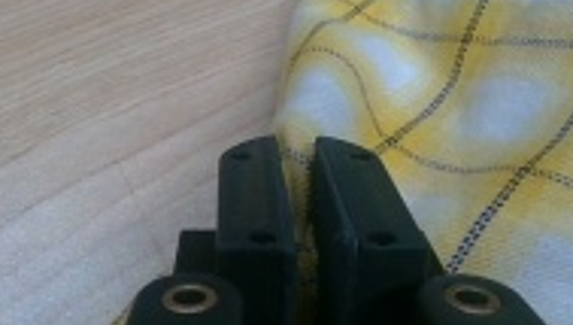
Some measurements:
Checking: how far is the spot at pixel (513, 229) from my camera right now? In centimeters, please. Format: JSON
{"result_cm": 11.9}

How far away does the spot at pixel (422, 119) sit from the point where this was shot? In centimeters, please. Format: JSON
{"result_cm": 15.1}

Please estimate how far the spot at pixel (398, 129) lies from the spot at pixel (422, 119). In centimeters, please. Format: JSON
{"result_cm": 0.7}

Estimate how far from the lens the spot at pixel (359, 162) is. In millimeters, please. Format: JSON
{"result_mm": 102}

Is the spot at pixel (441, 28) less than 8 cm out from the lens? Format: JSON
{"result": false}

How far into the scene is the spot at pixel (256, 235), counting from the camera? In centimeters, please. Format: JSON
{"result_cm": 8.3}

